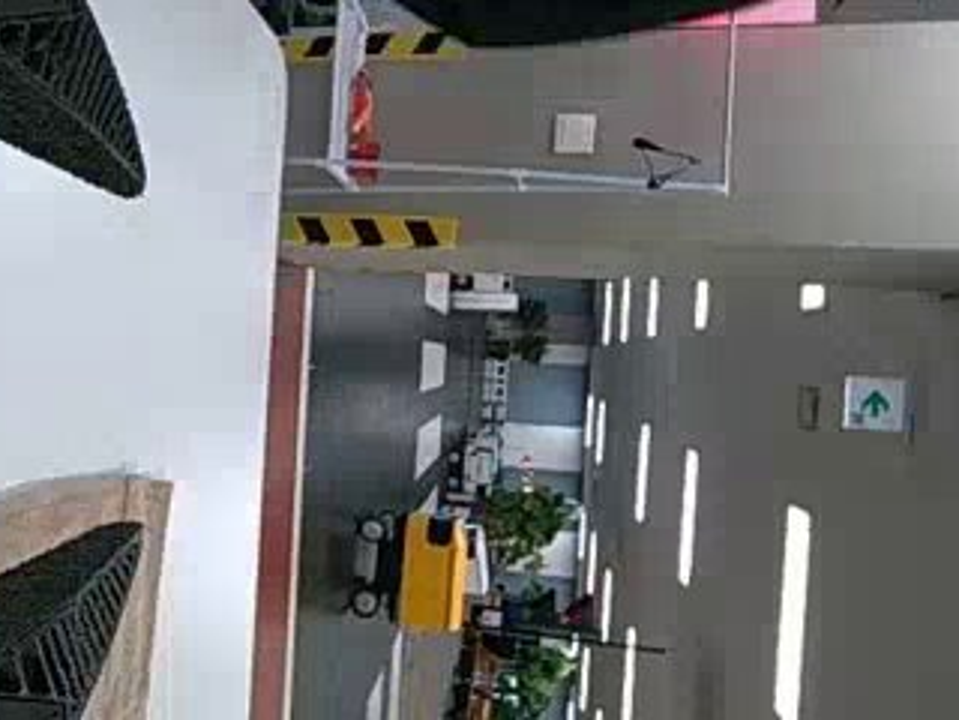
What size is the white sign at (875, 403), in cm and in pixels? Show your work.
True size: about 21.6 cm
Endpoints: (875, 379), (875, 430)
Size in pixels = 430 - 379 = 51 px
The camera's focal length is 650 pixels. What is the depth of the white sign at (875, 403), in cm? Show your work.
Depth = focal length * true size / size in pixels = 650 * 21.6 / 51 = 275.3 cm
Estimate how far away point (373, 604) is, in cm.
475.2
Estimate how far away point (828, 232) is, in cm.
191.4
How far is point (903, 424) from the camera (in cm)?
270.1
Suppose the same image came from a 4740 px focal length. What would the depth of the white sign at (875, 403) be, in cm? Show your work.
Depth = focal length * true size / size in pixels = 4740 * 21.6 / 51 = 2007.5 cm
